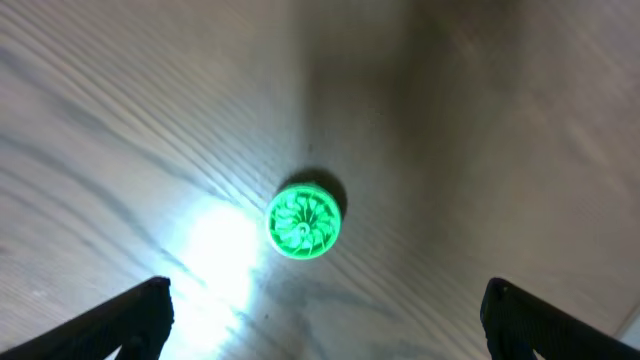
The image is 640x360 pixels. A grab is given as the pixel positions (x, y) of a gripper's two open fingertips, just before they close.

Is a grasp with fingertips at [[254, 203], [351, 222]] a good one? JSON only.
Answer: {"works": true}

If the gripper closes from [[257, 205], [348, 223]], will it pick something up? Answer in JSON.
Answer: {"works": true}

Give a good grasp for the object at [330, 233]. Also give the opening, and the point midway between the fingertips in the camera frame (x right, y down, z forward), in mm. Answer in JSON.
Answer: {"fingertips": [[253, 212], [352, 217]], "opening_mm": 72, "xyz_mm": [-14, 25, 236]}

